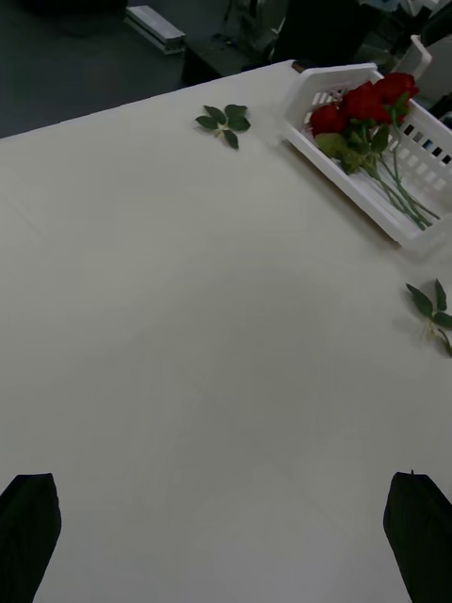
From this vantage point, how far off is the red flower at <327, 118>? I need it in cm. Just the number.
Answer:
71.2
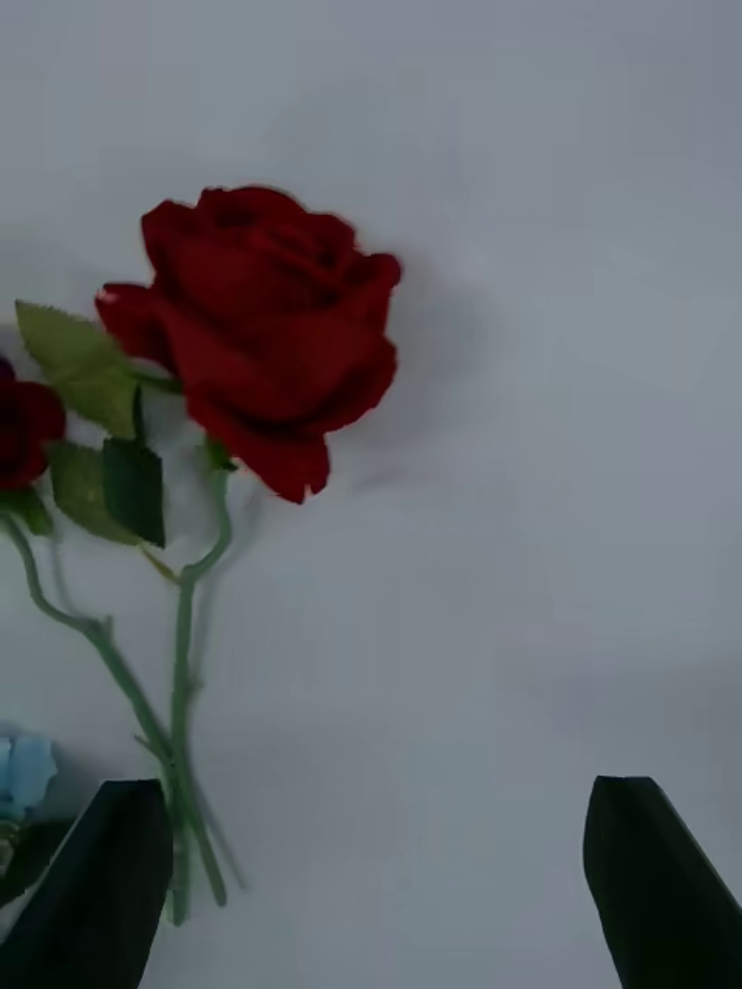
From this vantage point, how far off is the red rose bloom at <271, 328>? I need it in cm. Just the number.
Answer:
16.0
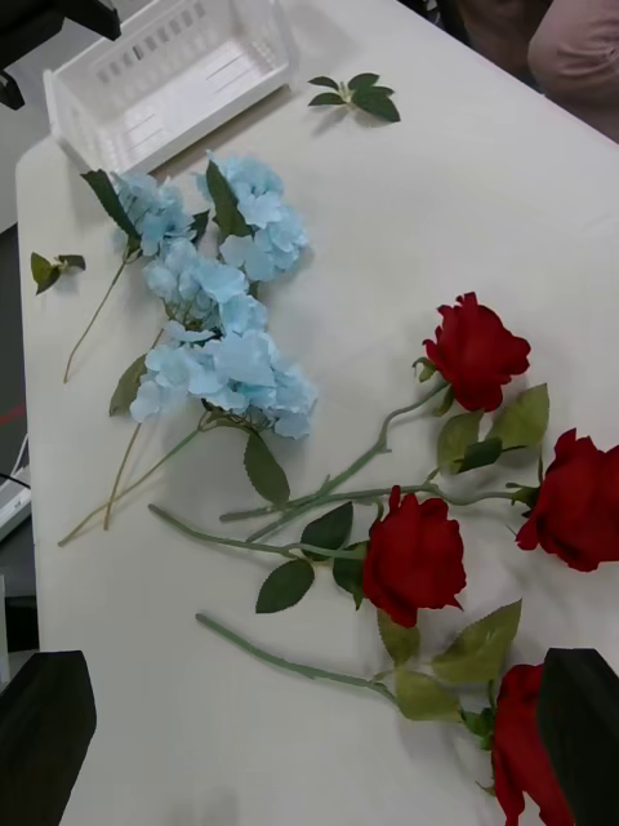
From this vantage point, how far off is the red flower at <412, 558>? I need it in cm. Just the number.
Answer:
32.3
